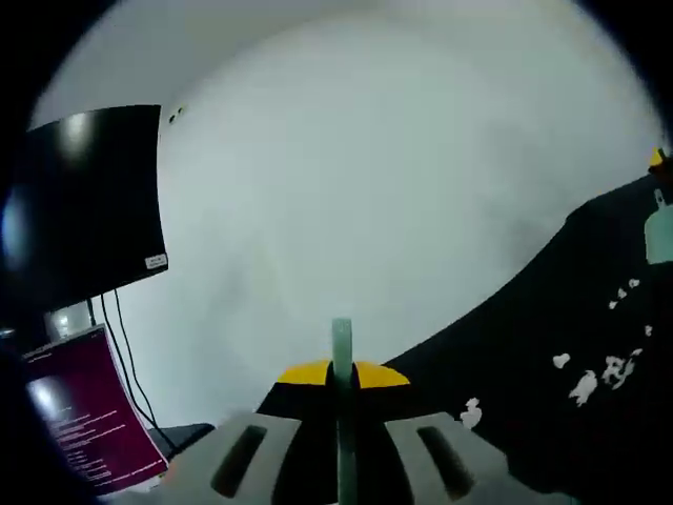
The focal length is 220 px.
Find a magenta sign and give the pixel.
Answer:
(88, 416)

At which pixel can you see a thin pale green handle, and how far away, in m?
[342, 342], 0.097 m

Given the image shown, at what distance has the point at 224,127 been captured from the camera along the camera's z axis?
0.717 m

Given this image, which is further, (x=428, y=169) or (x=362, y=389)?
(x=428, y=169)

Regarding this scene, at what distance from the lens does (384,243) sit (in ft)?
1.971

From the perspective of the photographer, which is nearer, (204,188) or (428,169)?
(428,169)

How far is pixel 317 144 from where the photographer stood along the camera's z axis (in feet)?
2.119

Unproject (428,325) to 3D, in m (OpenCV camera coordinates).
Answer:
(0.234, 0.186, 0.573)

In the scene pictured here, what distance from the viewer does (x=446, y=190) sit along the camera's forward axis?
580 mm

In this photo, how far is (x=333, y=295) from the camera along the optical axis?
61.5cm

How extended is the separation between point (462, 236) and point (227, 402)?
3.366ft

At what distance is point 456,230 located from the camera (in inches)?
22.52

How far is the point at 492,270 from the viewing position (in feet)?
1.807

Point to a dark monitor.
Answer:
(88, 200)

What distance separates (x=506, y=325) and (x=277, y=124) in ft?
2.977

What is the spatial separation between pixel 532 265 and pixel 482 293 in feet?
0.623

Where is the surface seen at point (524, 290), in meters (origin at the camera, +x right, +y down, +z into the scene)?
(0.441, 0.078, 0.410)

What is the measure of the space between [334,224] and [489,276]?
48.1 centimetres

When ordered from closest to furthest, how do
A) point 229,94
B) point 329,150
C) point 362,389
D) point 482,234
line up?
1. point 362,389
2. point 482,234
3. point 329,150
4. point 229,94

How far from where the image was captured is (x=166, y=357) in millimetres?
713

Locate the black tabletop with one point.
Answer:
[547, 316]
